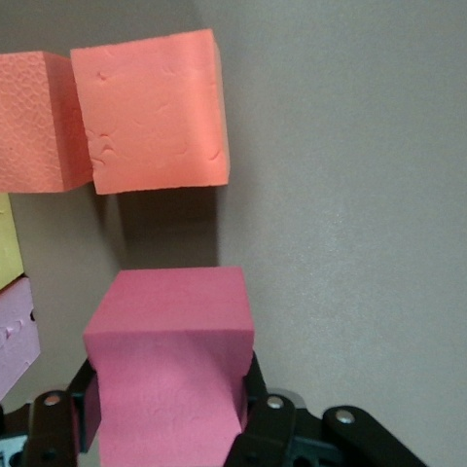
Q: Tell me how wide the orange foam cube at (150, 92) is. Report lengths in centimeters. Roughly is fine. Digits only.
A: 6
